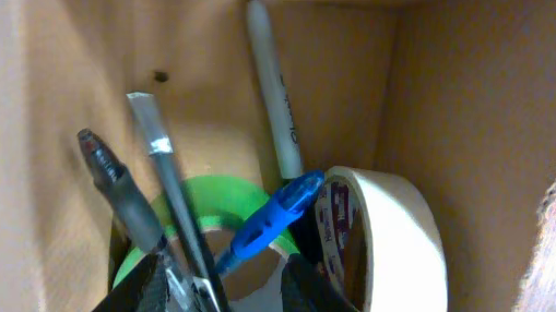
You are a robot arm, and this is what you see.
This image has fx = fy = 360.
Input: Approach-axis distance from fingertips to the pale tape roll at (406, 266), please. Measure in centimeters.
Output: The gripper's remaining advance to be level with the pale tape roll at (406, 266) is 1.3 cm.
Input: How far should the hand move laterally to line up with the pale tape roll at (406, 266), in centimeters?
Output: The sideways correction needed to align the end effector with the pale tape roll at (406, 266) is 5.7 cm to the right.
Input: How far is the green tape roll at (226, 199) from where the fingertips are, in centimeters?
Output: The green tape roll at (226, 199) lies roughly 7.1 cm from the fingertips.
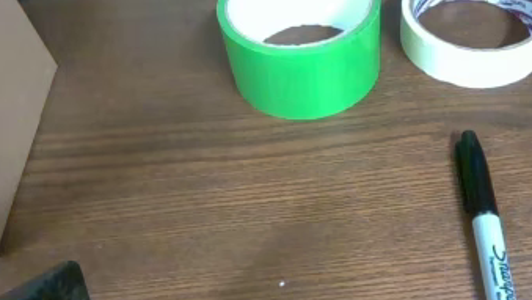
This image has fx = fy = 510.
Input: Approach-axis distance from fingertips to the pale tape roll at (466, 66), please. Measure in centimeters.
Output: The gripper's remaining advance to be level with the pale tape roll at (466, 66) is 19.8 cm.
Input: How far should the hand move laterally to line up with the pale tape roll at (466, 66), in centimeters?
Output: The sideways correction needed to align the end effector with the pale tape roll at (466, 66) is 7.1 cm to the right.
Input: How far is the green tape roll at (300, 80) from where the fingertips are, in centimeters?
Output: The green tape roll at (300, 80) lies roughly 17.6 cm from the fingertips.
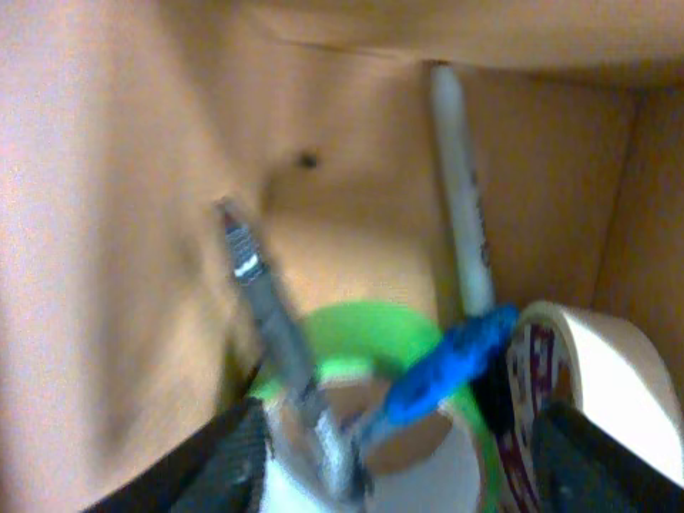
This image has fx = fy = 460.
Input: Approach-axis distance from fingertips to the green tape roll at (371, 337), please. Measure in centimeters.
Output: The gripper's remaining advance to be level with the green tape roll at (371, 337) is 5.4 cm.
Input: How far should the hand move laterally to line up with the green tape roll at (371, 337), in centimeters?
Output: The sideways correction needed to align the end effector with the green tape roll at (371, 337) is 1.2 cm to the left.
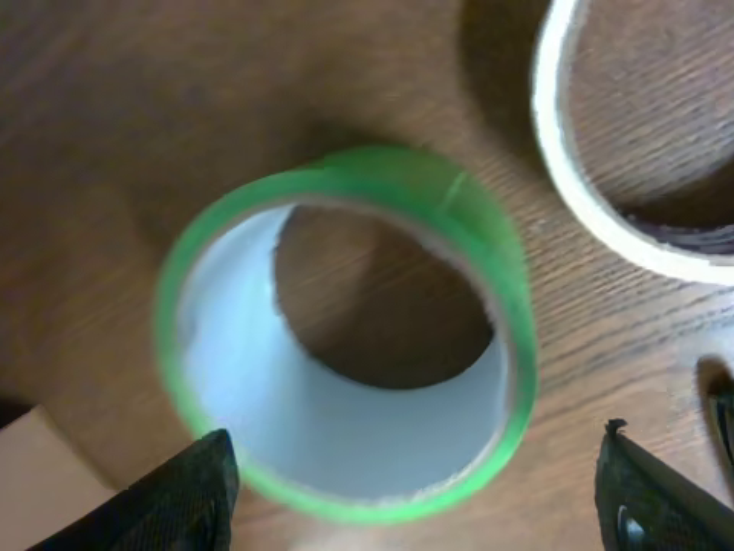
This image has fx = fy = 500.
Input: Approach-axis distance from fingertips to the green tape roll at (366, 453), please. Measure in centimeters.
Output: The gripper's remaining advance to be level with the green tape roll at (366, 453) is 3.6 cm.
Input: How far should the hand move laterally to line up with the green tape roll at (366, 453), in centimeters?
Output: The sideways correction needed to align the end effector with the green tape roll at (366, 453) is 1.5 cm to the left.
